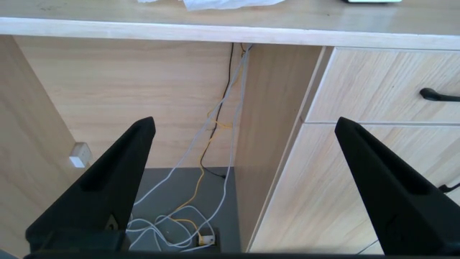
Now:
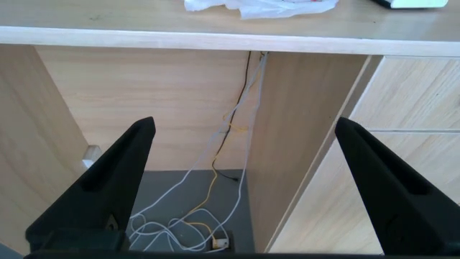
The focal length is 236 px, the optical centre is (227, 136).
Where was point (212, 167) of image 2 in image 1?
[200, 165]
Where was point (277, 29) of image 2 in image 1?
[225, 20]
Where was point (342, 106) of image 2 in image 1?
[304, 99]
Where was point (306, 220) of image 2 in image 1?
[283, 214]
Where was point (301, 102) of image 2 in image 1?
[274, 97]
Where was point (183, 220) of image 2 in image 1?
[170, 217]
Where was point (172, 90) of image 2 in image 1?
[157, 87]
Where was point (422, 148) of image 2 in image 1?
[389, 141]
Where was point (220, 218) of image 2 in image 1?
[206, 215]
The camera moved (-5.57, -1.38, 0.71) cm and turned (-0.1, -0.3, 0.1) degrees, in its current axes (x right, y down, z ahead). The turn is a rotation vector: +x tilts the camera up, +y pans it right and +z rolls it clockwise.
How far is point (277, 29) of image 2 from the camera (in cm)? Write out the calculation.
Same point in image 1: (225, 20)
Lens distortion: small
Corrected for the turn = (225, 20) rotated by (0.1, 0.3, -0.1) degrees = (226, 19)
Disparity in x = 226 - 277 = -51 px
Pixels from centre = 226 - 227 = -1 px
Depth = (focal length × move right - pixels from centre × move ahead) / disparity = (236 × (-5.57) - (-1) × 0.71) / (-51) = (-1314.52 - (-0.71)) / (-51) = -1313.81 / (-51) = 25.8 cm
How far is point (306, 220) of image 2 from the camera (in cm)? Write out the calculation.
Same point in image 1: (283, 214)
Lens distortion: small
Corrected for the turn = (283, 214) rotated by (0.1, 0.3, -0.1) degrees = (284, 214)
Disparity in x = 284 - 306 = -22 px
Pixels from centre = 284 - 227 = 57 px
Depth = (focal length × move right - pixels from centre × move ahead) / disparity = (236 × (-5.57) - 57 × 0.71) / (-22) = (-1314.52 - 40.47) / (-22) = -1354.99 / (-22) = 61.6 cm
